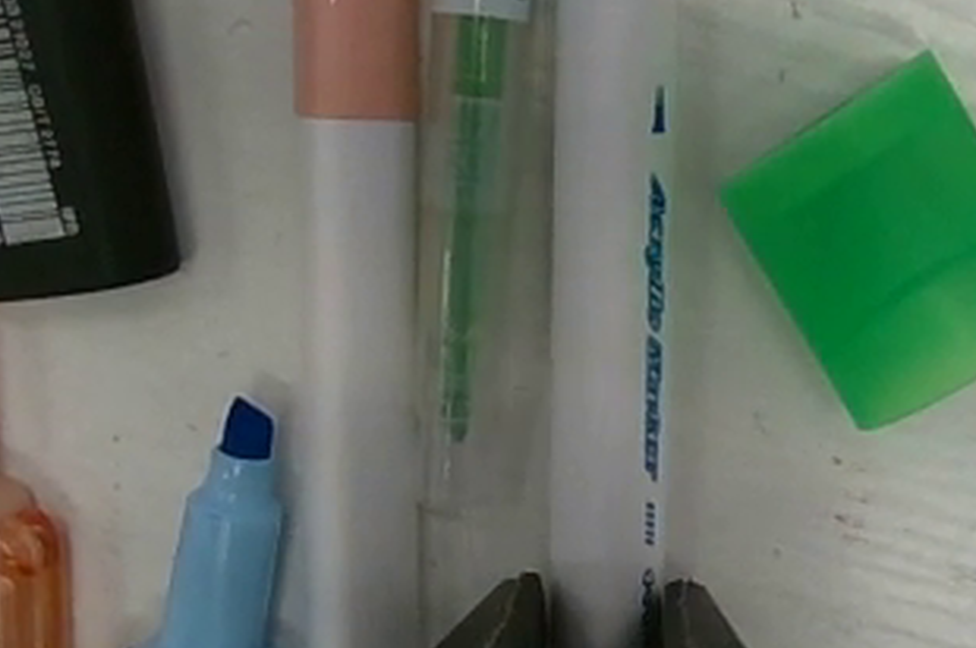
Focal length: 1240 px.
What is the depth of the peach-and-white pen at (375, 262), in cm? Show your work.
Real size ≈ 1.1 cm
Endpoints: (310, 262), (414, 262)
Size in the image = 414 - 310 = 104 px
Depth = focal length · real size / size in the image = 1240 · 1.1 / 104 = 13.1 cm
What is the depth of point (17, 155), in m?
0.125
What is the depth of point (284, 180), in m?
0.137
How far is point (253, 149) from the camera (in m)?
0.136
